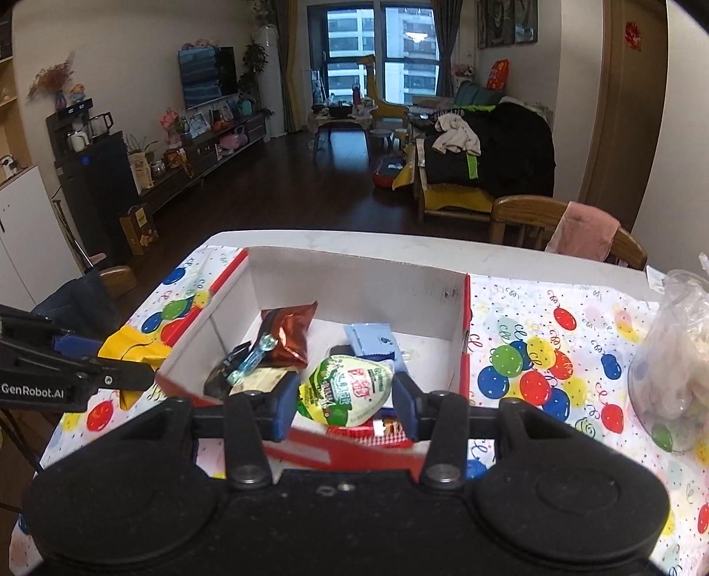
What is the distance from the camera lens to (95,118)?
1557 mm

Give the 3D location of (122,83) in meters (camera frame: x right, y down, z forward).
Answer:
(-1.900, -1.834, 1.816)

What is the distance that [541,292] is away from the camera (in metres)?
0.475

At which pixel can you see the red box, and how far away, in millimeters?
(465, 319), 299 millimeters

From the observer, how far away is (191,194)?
9.282 ft

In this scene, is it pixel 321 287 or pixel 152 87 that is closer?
pixel 321 287

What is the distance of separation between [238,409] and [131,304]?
69.7 cm

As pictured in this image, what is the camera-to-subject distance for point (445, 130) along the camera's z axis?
169.7cm

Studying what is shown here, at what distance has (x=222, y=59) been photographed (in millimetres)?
2995

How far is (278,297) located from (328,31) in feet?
16.820

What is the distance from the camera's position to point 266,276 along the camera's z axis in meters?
0.432

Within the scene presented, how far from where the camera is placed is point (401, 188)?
99.98 inches

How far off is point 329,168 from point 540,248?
264.5 cm

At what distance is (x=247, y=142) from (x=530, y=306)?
12.994 ft

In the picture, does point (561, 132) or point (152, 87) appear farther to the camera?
point (152, 87)

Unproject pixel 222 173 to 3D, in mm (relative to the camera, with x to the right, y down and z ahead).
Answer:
(-1365, -1390, 3214)

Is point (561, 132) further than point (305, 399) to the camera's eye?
Yes

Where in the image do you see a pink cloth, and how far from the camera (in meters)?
(585,231), 0.660 meters

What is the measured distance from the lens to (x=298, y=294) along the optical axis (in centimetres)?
43.6
